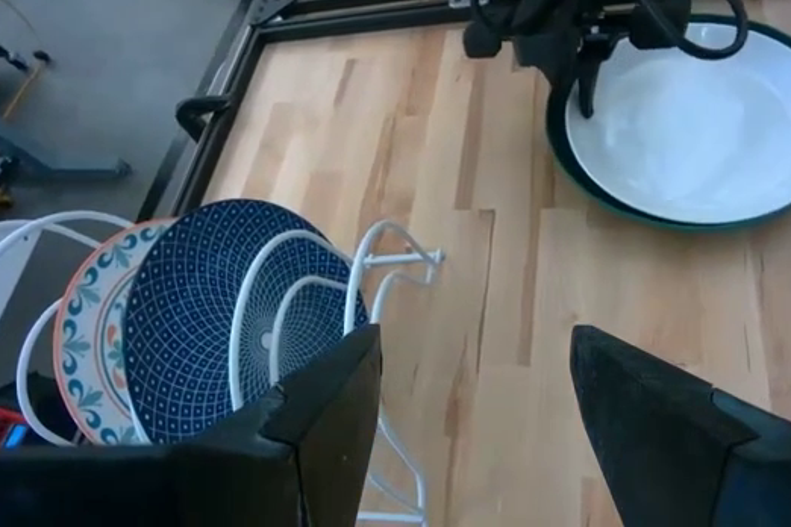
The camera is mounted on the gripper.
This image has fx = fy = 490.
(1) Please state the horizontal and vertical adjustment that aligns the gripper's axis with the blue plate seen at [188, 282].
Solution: left: 6.7 inches and down: 2.7 inches
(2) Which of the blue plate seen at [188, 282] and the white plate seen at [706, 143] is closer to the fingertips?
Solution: the blue plate
